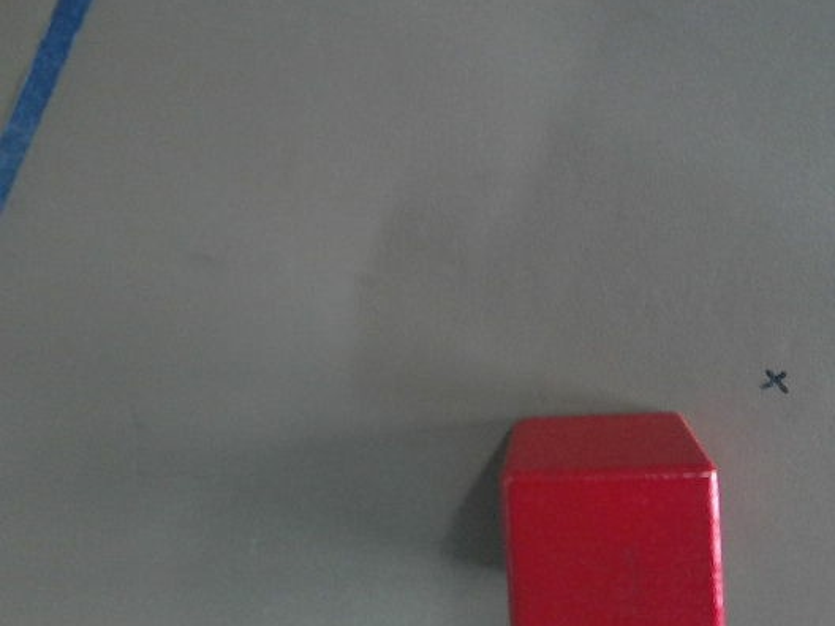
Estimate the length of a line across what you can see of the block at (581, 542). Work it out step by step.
Actual span ≈ 4.8 cm
Edge pixels: (507, 546), (719, 537)
Apparent span = √((719 - 507)² + (546 - 537)²) = 212 px
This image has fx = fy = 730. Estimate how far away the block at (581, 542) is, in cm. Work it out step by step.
Distance = focal length × actual span / apparent span = 730 × 4.8 / 212 = 16.5 cm
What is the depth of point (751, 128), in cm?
20.6
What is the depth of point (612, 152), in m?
0.209
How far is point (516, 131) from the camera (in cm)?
21.1
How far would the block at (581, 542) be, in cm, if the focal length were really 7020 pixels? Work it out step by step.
Distance = focal length × actual span / apparent span = 7020 × 4.8 / 212 = 158.9 cm
